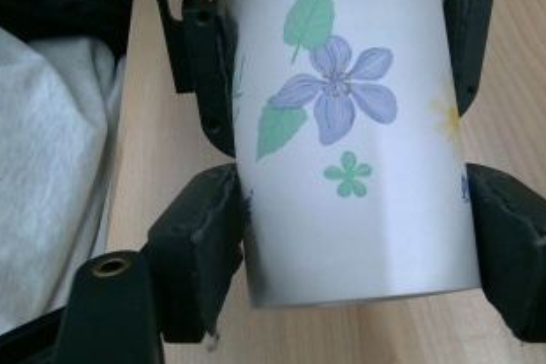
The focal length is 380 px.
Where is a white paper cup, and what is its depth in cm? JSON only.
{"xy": [351, 160], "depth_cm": 6.7}
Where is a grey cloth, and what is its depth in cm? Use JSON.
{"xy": [32, 94], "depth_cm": 20.4}
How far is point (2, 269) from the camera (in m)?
0.151
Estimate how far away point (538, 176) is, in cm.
18.0
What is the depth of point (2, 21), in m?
0.229
